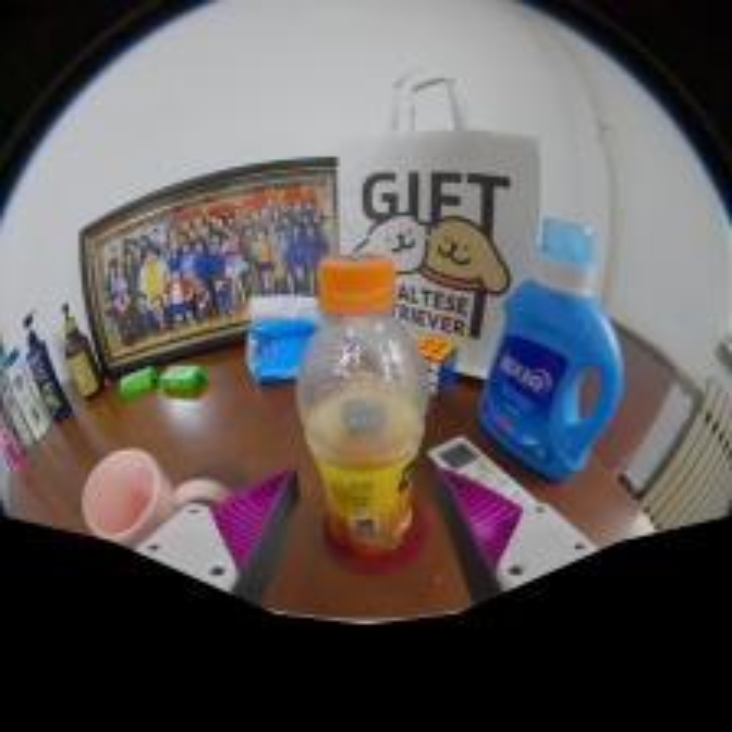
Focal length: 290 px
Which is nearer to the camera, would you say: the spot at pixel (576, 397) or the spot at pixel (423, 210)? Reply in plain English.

The spot at pixel (576, 397), by the look of it.

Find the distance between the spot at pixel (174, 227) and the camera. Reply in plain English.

It's about 40.9 centimetres away.

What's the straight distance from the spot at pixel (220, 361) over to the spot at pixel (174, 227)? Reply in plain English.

Straight line: 29.0 centimetres.

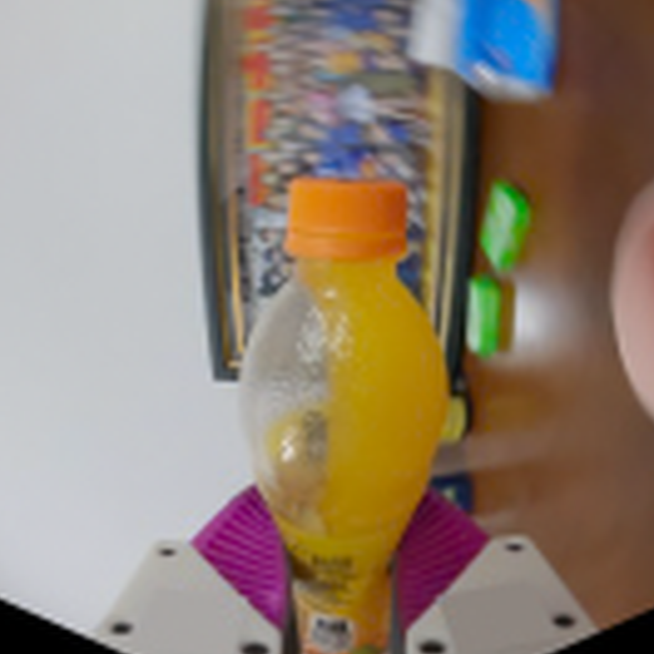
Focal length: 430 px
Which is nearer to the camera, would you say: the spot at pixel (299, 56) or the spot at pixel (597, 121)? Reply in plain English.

The spot at pixel (597, 121), by the look of it.

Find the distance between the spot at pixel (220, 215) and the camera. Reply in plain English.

It's about 53.7 centimetres away.

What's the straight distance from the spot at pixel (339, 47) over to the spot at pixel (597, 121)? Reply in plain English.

Straight line: 33.1 centimetres.

